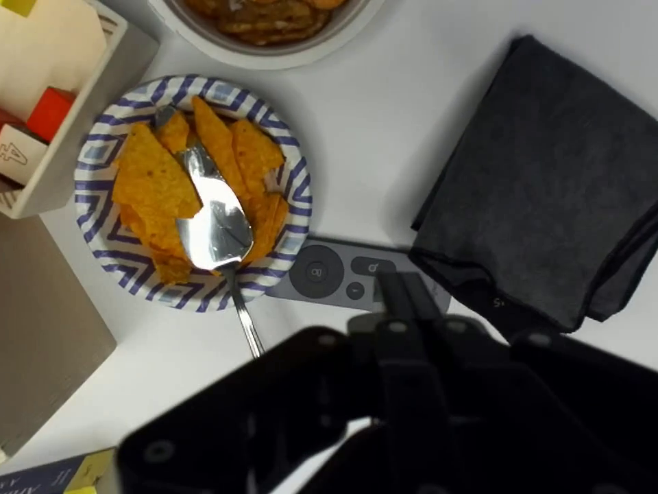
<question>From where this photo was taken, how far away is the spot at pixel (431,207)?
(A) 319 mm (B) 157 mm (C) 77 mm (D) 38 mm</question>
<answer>A</answer>
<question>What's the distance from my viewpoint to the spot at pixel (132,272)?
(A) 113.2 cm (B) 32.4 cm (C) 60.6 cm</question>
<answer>B</answer>
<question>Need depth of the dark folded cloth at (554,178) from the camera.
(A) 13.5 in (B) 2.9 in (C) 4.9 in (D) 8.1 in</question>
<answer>A</answer>
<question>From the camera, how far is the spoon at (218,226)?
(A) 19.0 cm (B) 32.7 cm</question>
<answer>B</answer>
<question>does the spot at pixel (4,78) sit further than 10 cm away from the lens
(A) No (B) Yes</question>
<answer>B</answer>
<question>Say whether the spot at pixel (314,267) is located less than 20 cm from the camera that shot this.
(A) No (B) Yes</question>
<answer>A</answer>
